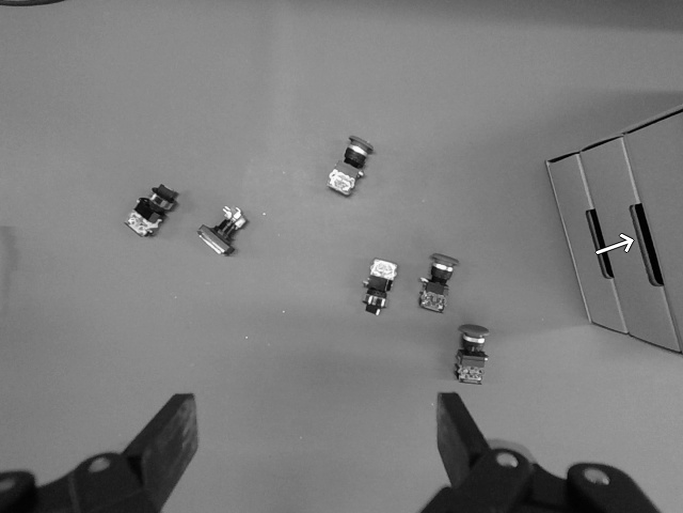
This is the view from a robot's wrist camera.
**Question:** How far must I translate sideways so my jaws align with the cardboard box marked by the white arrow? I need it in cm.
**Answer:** 32.7 right

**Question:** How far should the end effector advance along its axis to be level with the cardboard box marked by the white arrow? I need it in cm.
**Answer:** 28.7

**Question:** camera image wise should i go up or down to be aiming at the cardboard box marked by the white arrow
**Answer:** up

